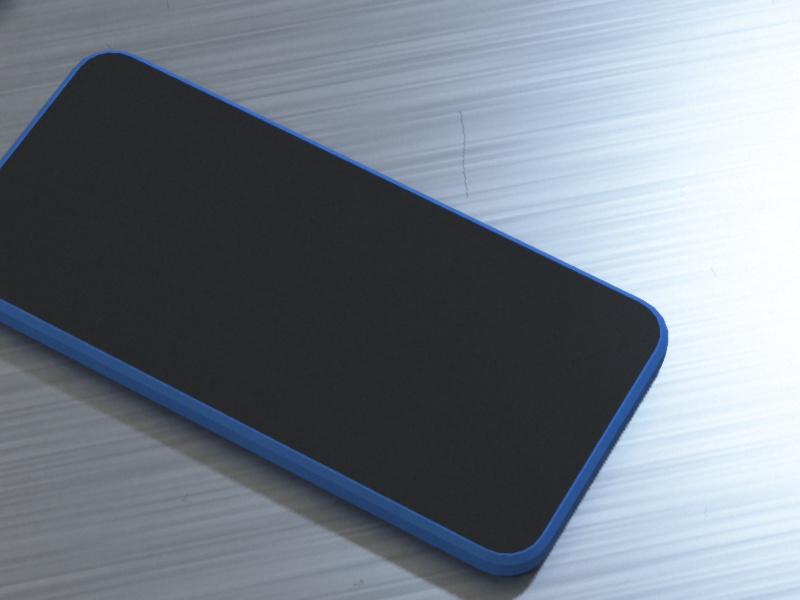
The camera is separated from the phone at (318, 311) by twenty-four inches.
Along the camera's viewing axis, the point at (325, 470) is twenty-four inches out.
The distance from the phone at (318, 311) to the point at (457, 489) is two inches.
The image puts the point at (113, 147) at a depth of twenty-five inches.
